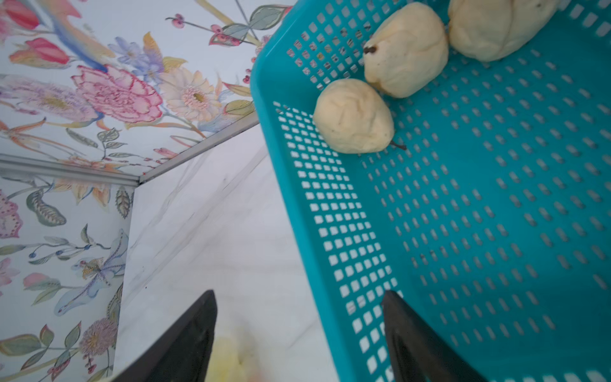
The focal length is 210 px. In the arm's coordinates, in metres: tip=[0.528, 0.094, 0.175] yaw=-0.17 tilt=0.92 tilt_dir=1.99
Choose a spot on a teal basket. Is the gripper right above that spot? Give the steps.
Teal basket: at (469, 220)
Going straight down, the gripper lands at: (373, 277)
Error right in the picture ≈ 0.071 m
Error up in the picture ≈ 0.043 m
Picture right, in the arm's axes = (cos(yaw), sin(yaw)) = (cos(-0.17), sin(-0.17)) = (0.986, -0.169)
Picture up, in the arm's axes = (-sin(yaw), cos(yaw)) = (0.169, 0.986)
Move = error right × picture right + error up × picture up = 0.071 × (0.986, -0.169) + 0.043 × (0.169, 0.986) = (0.077, 0.030) m
Target = tip + move = (0.528, 0.094) + (0.077, 0.030) = (0.605, 0.124) m
Distance to move = √(0.077² + 0.030²) = 0.083 m
Lined up (within 0.02 m)? 0.083 ≥ 0.02, so no
